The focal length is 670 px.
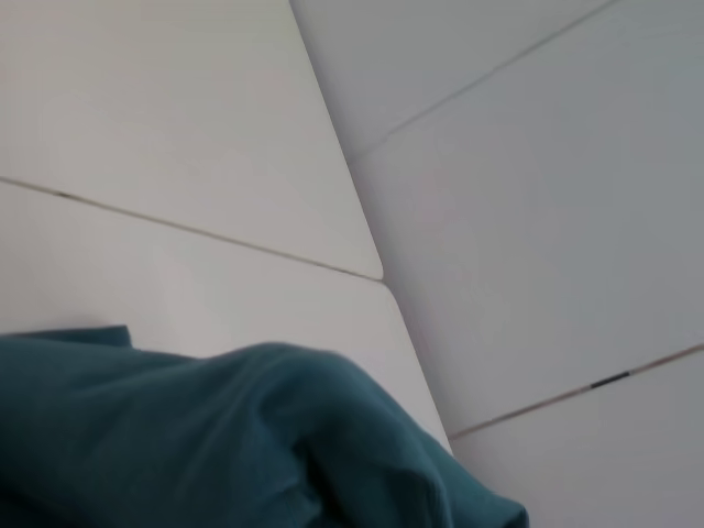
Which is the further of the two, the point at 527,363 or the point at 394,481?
the point at 527,363

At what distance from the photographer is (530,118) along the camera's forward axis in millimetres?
782

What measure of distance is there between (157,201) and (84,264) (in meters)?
0.103

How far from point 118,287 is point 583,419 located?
522 mm

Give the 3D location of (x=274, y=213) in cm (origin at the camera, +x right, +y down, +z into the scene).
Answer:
(-6.8, -5.3, 64.3)

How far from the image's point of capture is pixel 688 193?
0.695 m

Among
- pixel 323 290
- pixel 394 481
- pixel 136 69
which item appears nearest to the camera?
pixel 394 481

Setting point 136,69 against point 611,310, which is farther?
point 611,310

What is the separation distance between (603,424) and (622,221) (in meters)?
0.216

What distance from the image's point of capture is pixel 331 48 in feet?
3.051

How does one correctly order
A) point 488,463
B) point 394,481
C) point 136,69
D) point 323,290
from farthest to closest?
point 488,463, point 323,290, point 136,69, point 394,481

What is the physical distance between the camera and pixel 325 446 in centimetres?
21.7

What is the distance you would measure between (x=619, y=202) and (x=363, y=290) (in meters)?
0.292

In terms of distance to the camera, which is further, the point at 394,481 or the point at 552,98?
the point at 552,98

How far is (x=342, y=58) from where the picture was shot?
3.017 feet

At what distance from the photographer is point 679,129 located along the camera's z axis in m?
0.704

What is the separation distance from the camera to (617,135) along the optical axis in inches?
28.86

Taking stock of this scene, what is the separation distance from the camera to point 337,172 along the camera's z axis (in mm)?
838

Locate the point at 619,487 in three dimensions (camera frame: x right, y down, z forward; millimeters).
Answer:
(284, 227, 700)

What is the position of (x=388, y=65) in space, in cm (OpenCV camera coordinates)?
(5.8, -26.7, 88.2)

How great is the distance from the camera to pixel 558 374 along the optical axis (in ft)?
2.434

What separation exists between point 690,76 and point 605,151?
109 mm

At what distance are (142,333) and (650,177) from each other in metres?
0.554
